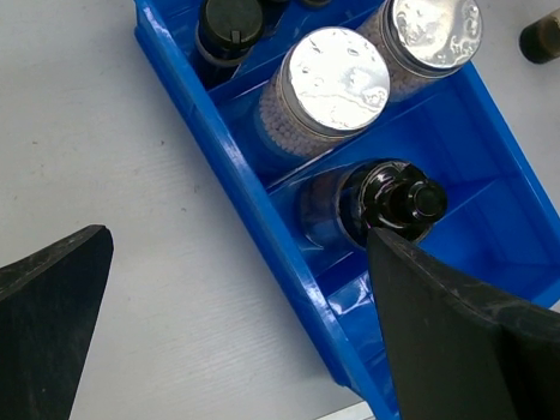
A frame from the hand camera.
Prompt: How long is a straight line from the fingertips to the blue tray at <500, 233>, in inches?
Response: roughly 12.9 inches

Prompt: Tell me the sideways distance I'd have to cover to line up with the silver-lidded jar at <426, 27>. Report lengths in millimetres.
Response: right 100 millimetres

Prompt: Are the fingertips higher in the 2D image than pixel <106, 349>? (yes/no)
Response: yes

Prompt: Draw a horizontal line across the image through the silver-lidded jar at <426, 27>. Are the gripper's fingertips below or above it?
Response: below

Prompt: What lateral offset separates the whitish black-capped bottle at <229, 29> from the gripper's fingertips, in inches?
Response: left 0.4 inches

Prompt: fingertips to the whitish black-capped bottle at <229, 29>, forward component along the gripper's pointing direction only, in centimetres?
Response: roughly 16.7 centimetres

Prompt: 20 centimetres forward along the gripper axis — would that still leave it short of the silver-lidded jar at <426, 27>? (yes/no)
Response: no

